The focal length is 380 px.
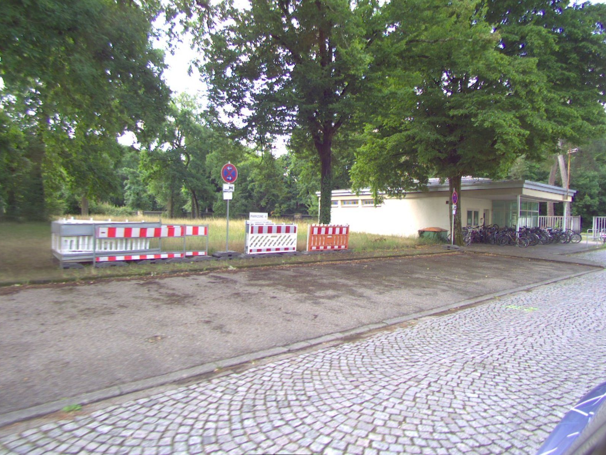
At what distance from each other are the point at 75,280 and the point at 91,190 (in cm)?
2825

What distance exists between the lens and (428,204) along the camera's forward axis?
27526mm

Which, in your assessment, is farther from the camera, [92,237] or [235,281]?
[92,237]

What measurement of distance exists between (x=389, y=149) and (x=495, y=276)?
11415 mm

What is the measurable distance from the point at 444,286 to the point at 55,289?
27.9 feet

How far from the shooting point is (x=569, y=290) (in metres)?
9.50

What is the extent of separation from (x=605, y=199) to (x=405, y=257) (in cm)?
7004

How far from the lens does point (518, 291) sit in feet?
30.5

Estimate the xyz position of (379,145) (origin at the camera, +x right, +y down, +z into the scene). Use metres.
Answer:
(4.24, -4.40, 21.09)

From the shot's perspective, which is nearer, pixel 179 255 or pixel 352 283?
pixel 352 283

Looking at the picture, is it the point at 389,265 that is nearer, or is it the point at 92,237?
the point at 92,237

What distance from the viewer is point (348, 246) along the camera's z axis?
631 inches

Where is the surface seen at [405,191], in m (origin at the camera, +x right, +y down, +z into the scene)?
(7.37, -2.52, 27.58)

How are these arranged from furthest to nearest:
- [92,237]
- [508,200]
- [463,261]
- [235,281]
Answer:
[508,200] > [463,261] > [92,237] > [235,281]

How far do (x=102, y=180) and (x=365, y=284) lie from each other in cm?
3016

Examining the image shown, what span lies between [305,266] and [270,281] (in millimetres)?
2972

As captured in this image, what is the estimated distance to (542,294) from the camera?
883 cm

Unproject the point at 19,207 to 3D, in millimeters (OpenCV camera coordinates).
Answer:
(-18034, -1216, 22855)

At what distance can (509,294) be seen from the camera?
8.86 meters

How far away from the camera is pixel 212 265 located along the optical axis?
1019 centimetres

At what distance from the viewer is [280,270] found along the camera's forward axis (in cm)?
1035

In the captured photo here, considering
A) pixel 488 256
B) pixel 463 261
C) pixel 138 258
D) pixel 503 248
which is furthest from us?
pixel 503 248

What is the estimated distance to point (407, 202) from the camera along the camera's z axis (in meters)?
28.8
